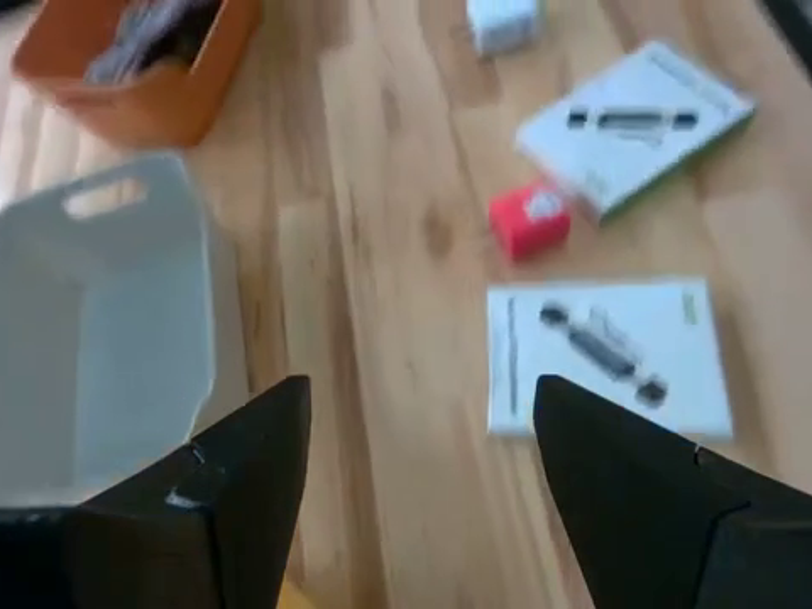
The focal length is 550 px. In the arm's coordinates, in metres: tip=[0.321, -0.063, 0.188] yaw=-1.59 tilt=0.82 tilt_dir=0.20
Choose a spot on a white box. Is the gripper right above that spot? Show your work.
White box: at (648, 320)
Spot straight below the gripper: (495, 509)
Gap right in the picture ≈ 0.091 m
Gap up in the picture ≈ 0.093 m
Picture right, in the arm's axes = (cos(yaw), sin(yaw)) = (cos(-1.59), sin(-1.59)) = (-0.019, -1.000)
Picture up, in the arm's axes = (-sin(yaw), cos(yaw)) = (1.000, -0.019)
Move = gap right × picture right + gap up × picture up = 0.091 × (-0.019, -1.000) + 0.093 × (1.000, -0.019) = (0.091, -0.093) m
New position = tip + move = (0.321, -0.063) + (0.091, -0.093) = (0.412, -0.156) m
Distance to move = √(0.091² + (-0.093)²) = 0.130 m
Lined up (within 0.02 m)? 0.130 ≥ 0.02, so no
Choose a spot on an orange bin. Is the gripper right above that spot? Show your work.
Orange bin: at (149, 112)
Spot straight below the gripper: (495, 509)
Gap right in the picture ≈ -0.227 m
Gap up in the picture ≈ 0.281 m
Picture right, in the arm's axes = (cos(yaw), sin(yaw)) = (cos(-1.59), sin(-1.59)) = (-0.019, -1.000)
Picture up, in the arm's axes = (-sin(yaw), cos(yaw)) = (1.000, -0.019)
Move = gap right × picture right + gap up × picture up = -0.227 × (-0.019, -1.000) + 0.281 × (1.000, -0.019) = (0.285, 0.222) m
New position = tip + move = (0.321, -0.063) + (0.285, 0.222) = (0.606, 0.159) m
Distance to move = √(0.285² + 0.222²) = 0.361 m
Lined up (within 0.02 m)? 0.361 ≥ 0.02, so no
